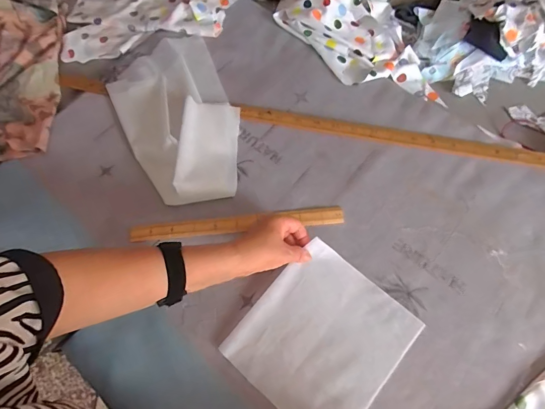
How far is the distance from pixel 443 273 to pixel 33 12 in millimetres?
980

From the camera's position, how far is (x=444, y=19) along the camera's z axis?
28.82 inches

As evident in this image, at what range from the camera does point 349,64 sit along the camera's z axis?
704 millimetres

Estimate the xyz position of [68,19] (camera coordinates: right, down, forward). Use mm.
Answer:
(-454, -412, 823)

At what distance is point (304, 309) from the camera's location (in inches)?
20.29

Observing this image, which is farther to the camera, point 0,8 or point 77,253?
point 0,8

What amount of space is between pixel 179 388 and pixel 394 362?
28.9 centimetres

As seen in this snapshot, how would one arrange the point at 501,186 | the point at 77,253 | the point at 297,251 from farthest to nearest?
1. the point at 501,186
2. the point at 297,251
3. the point at 77,253

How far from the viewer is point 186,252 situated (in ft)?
1.388

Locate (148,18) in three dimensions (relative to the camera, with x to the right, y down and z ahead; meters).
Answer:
(-0.267, -0.400, 0.793)

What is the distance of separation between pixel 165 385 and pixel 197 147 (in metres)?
0.354

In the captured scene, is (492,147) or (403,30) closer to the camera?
(492,147)

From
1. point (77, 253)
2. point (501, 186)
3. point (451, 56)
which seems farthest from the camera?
point (451, 56)

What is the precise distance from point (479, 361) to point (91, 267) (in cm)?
49.2

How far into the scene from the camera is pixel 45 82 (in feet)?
2.409

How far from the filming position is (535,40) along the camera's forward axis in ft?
2.172

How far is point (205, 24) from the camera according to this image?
2.502 ft

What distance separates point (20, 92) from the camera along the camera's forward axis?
0.732m

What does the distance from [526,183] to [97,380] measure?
27.43 inches

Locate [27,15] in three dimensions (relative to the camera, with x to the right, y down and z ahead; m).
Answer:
(-0.542, -0.418, 0.816)

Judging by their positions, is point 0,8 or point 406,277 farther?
point 0,8

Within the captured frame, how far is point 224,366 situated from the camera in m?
0.509

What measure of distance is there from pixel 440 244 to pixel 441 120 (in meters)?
0.234
